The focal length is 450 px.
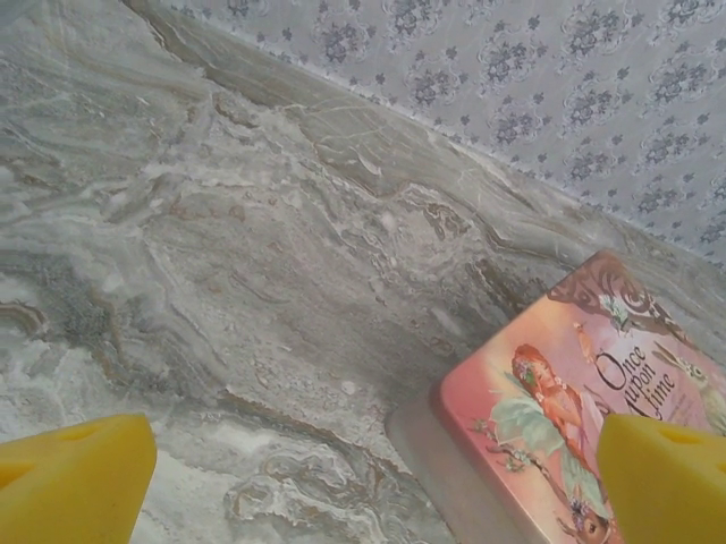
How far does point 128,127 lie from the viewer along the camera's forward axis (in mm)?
370

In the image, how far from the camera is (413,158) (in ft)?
1.627

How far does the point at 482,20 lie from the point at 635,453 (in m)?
0.485

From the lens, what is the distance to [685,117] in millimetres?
505

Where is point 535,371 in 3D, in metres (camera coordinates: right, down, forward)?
(0.108, 0.064, 0.287)

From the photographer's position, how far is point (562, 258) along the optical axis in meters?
0.506

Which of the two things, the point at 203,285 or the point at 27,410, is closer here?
the point at 27,410

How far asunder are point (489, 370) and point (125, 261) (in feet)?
0.840

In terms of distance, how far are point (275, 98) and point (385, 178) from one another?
0.464 feet

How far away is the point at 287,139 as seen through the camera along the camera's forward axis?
434 millimetres

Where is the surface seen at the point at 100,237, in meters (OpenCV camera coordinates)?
(-0.189, -0.025, 0.311)

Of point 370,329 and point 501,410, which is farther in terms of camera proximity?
point 370,329

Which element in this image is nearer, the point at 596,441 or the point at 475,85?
the point at 596,441

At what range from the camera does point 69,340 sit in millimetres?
270

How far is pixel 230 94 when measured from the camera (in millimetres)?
436

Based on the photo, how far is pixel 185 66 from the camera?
43.4 cm

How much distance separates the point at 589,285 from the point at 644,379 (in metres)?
0.080

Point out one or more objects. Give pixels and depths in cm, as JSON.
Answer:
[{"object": "box", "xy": [590, 418], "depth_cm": 28.4}]
